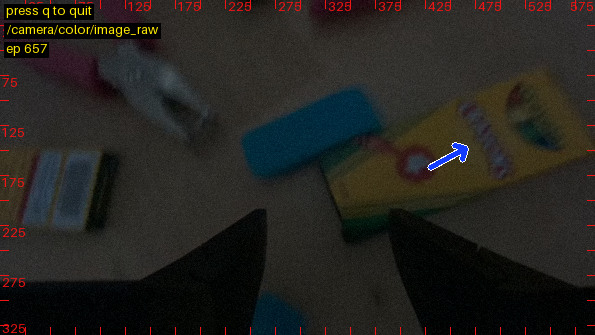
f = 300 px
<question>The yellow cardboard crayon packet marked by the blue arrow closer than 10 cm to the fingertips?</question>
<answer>Yes</answer>
